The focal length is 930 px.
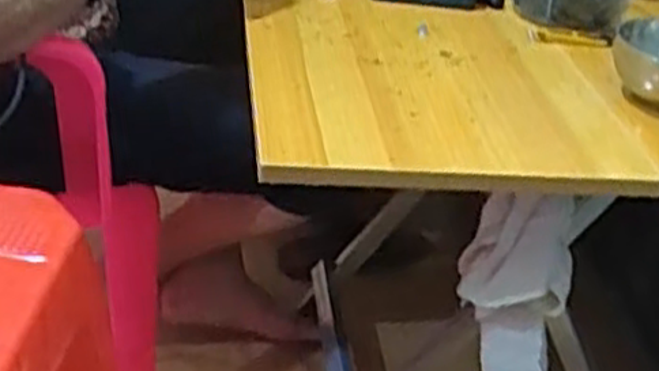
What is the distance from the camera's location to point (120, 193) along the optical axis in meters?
0.955

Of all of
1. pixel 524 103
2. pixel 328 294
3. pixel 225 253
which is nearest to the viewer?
pixel 524 103

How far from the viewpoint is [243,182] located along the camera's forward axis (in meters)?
0.961

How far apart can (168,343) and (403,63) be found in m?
0.600

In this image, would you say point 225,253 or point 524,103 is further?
point 225,253

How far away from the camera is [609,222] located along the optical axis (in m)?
1.048

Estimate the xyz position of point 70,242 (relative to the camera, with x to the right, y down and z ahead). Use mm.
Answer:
(-170, 38, 605)

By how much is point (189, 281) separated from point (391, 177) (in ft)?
1.817

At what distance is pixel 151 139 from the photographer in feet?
3.002

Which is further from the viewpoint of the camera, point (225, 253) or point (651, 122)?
point (225, 253)

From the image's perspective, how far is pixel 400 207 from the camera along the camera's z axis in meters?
1.218

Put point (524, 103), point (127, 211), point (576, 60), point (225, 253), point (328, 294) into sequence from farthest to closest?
point (328, 294) → point (225, 253) → point (127, 211) → point (576, 60) → point (524, 103)

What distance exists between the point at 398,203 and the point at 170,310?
0.325 metres

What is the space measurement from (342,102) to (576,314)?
51.9 cm

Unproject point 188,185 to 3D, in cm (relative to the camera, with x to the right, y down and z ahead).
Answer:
(-14.7, 0.0, 96.4)

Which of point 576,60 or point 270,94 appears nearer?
point 270,94

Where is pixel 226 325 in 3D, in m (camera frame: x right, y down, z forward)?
(-0.134, 0.183, 1.212)

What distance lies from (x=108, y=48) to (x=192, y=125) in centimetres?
15.0

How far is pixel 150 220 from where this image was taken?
1010 mm

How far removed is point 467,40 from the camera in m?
0.856

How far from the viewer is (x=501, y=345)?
2.948 feet

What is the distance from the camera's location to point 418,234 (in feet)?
4.925

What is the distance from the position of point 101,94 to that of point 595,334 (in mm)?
686
